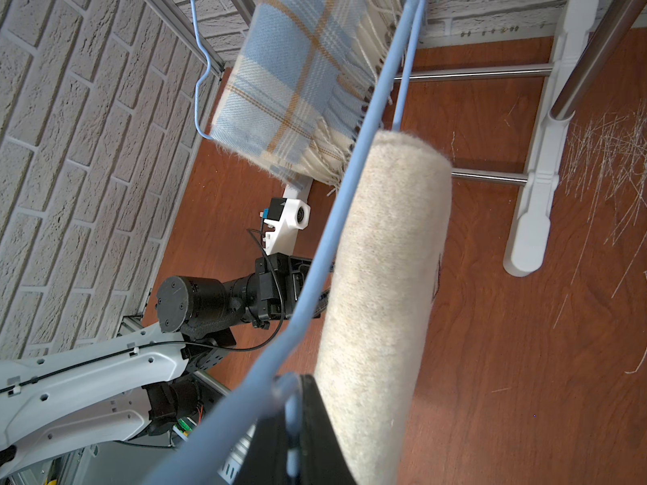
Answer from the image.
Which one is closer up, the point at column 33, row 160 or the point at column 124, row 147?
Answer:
The point at column 33, row 160.
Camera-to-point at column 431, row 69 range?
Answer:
523 millimeters.
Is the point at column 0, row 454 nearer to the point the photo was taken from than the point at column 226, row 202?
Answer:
Yes.
